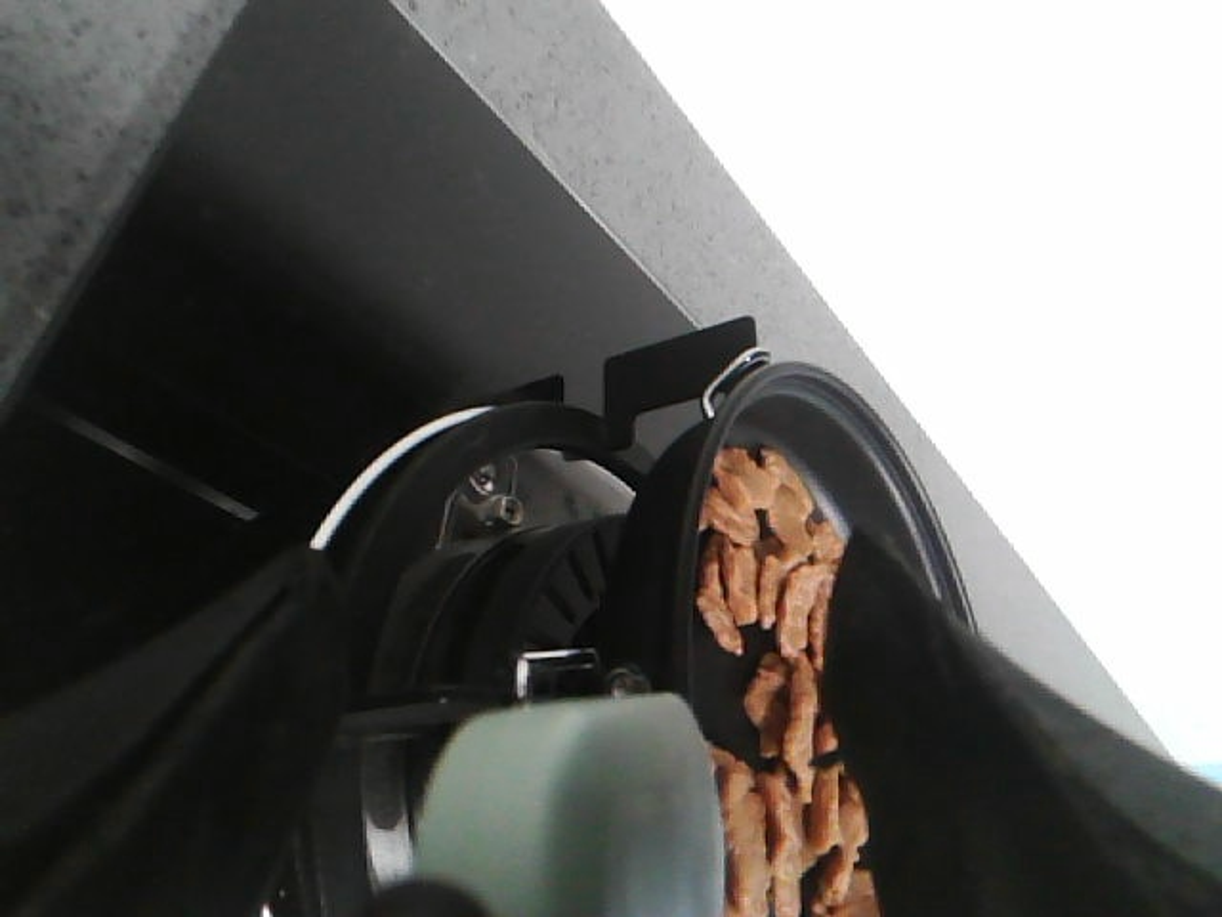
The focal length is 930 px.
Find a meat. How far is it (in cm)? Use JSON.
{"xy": [766, 702], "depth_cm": 20.5}
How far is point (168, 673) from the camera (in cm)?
8.0
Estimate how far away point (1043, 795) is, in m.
0.073
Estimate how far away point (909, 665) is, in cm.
9.5
